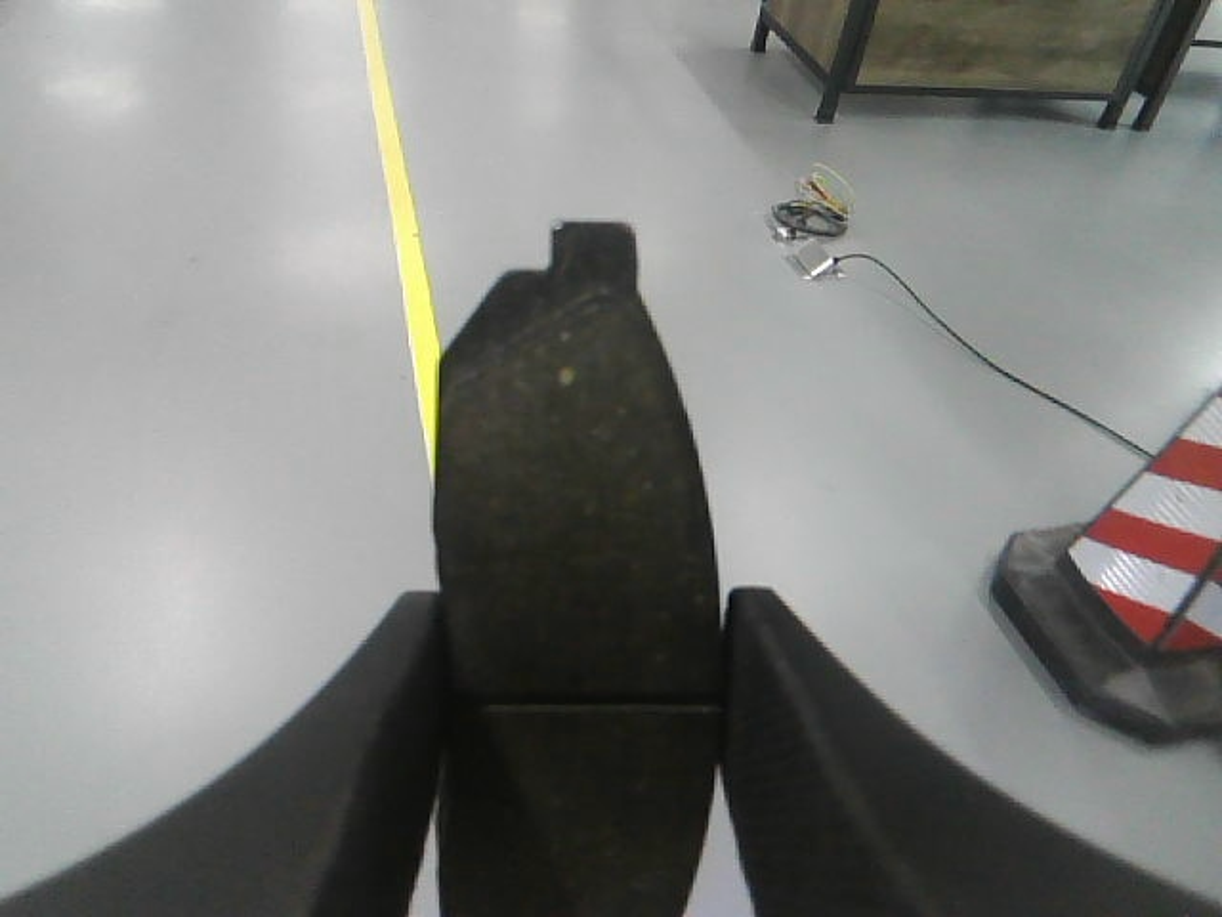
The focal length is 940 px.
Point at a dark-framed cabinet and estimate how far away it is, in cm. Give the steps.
Pixel: (953, 41)
Edges: (802, 60), (1144, 60)
Apparent size = 1144 − 802 = 342 px
Physical size ≈ 114.0 cm
Distance = focal length × physical size / apparent size = 940 × 114.0 / 342 = 313.3 cm
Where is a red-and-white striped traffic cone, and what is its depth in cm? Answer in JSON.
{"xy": [1146, 575], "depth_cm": 134.9}
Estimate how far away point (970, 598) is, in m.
1.520
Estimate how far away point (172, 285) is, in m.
1.932
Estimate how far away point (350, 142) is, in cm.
253.5
